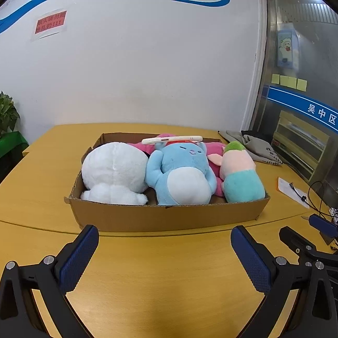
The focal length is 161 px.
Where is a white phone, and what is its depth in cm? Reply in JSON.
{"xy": [172, 139], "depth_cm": 37.1}
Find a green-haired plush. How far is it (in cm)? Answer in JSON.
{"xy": [241, 174], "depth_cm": 34.8}
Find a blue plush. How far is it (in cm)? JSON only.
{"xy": [182, 174], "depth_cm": 32.0}
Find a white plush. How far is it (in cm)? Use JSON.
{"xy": [112, 171], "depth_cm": 29.7}
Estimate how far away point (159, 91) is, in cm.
84.8
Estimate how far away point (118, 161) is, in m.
0.304
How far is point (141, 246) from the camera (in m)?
0.291
